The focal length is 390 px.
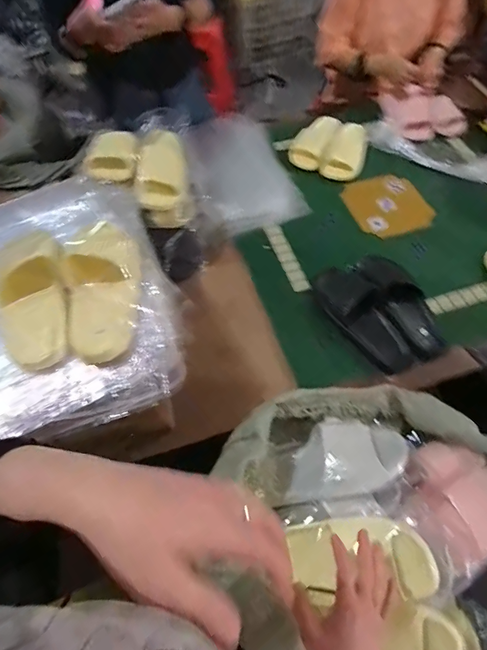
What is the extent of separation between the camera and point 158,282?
63.5 centimetres

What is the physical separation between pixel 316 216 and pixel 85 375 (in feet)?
2.614

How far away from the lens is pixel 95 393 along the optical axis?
0.546 meters

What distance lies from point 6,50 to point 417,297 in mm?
2598

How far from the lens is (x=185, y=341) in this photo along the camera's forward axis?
0.628 m

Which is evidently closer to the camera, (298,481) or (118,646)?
(118,646)

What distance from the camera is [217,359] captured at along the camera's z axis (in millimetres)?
825

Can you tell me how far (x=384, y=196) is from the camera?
1.112 meters

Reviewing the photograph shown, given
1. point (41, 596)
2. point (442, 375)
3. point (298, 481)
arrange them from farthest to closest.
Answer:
point (442, 375), point (298, 481), point (41, 596)

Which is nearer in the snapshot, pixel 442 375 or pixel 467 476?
pixel 467 476

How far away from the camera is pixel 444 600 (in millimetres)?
583

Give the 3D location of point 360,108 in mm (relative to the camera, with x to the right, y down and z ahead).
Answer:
(491, -907, 1629)

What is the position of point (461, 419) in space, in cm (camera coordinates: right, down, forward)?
(41.1, 17.9, 73.3)

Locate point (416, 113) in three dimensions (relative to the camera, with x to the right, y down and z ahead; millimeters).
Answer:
(561, -687, 1260)

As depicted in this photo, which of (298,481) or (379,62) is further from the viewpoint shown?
(379,62)

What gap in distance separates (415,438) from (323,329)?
11.92 inches

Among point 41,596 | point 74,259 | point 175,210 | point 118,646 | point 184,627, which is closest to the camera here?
point 118,646

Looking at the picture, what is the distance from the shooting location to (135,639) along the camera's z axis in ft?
1.230

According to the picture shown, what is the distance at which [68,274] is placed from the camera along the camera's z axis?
602 millimetres

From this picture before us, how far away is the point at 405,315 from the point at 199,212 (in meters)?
0.561

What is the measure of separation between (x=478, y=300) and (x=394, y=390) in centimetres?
36.1

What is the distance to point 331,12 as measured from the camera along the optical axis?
1.352 m

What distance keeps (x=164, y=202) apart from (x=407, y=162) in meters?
0.800
